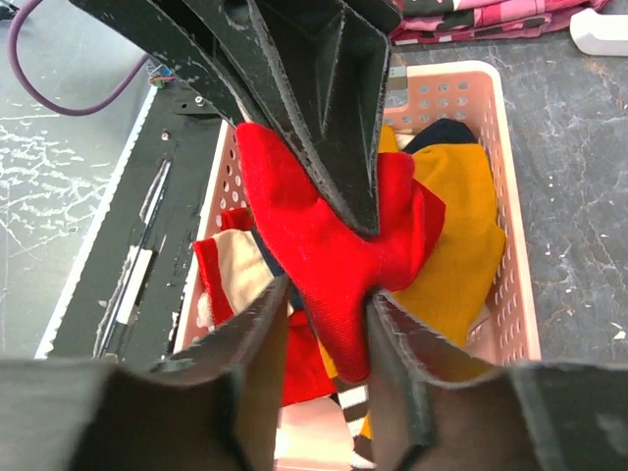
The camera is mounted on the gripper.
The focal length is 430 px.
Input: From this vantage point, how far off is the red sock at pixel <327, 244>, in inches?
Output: 5.1 in
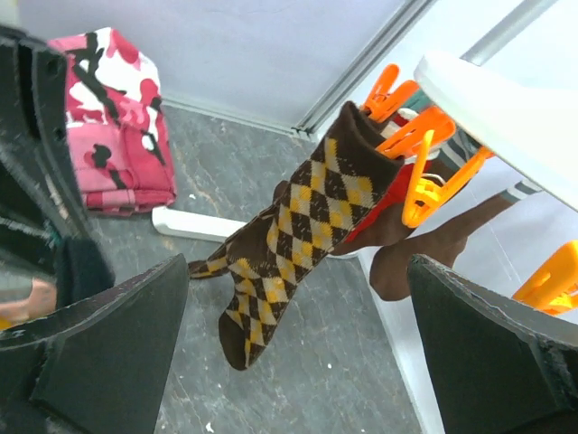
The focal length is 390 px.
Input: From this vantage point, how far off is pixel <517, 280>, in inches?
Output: 21.9 in
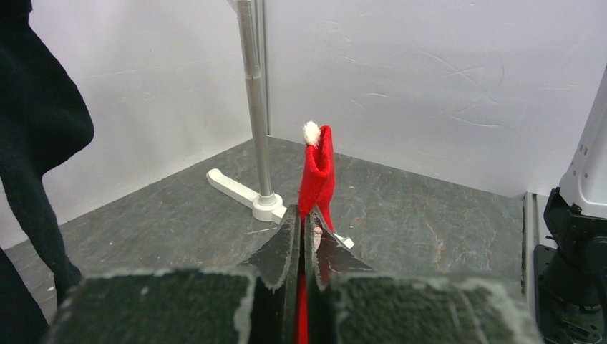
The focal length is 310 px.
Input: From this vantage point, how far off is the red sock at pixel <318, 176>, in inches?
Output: 5.0 in
